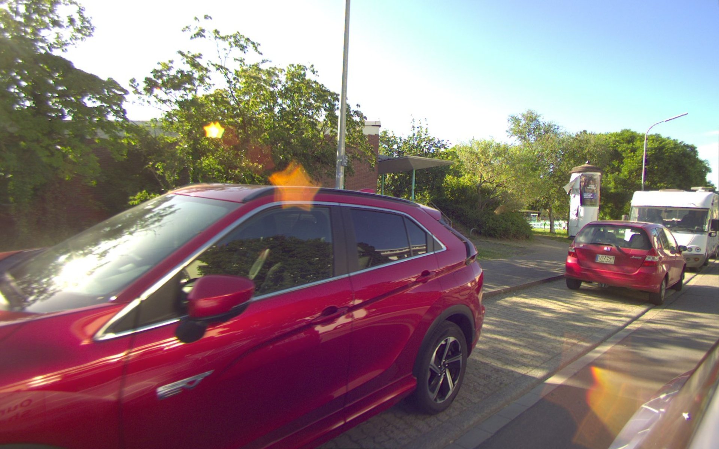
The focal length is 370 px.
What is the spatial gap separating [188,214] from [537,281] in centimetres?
804

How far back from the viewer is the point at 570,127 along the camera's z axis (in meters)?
27.0

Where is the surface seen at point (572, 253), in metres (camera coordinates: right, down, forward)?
(4.49, 0.66, 7.67)

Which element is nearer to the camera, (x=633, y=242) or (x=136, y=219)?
(x=136, y=219)

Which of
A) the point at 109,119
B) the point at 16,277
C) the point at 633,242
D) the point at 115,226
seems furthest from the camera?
the point at 109,119

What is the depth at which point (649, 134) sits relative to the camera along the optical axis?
29976mm

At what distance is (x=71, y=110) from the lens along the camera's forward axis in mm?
8763

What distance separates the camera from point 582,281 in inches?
319

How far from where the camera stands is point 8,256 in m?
2.19

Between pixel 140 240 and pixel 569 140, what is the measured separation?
2896cm

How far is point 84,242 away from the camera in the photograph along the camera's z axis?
74.1 inches

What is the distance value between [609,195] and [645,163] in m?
3.14

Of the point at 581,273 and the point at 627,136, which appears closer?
the point at 581,273

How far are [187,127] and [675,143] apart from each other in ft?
111

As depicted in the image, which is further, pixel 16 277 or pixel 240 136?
pixel 240 136

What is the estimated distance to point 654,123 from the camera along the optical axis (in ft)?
89.8

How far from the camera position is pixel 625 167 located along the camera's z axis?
29.5 m

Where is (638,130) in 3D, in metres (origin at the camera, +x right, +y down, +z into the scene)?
(23.53, -7.14, 30.85)

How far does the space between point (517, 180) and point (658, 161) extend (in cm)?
1787

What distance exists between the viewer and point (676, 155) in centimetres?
2827

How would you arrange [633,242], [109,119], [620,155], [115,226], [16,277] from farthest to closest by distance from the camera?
[620,155], [109,119], [633,242], [115,226], [16,277]

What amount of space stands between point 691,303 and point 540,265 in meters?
3.44

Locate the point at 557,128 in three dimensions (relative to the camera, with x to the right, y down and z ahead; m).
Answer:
(15.57, -6.76, 28.55)
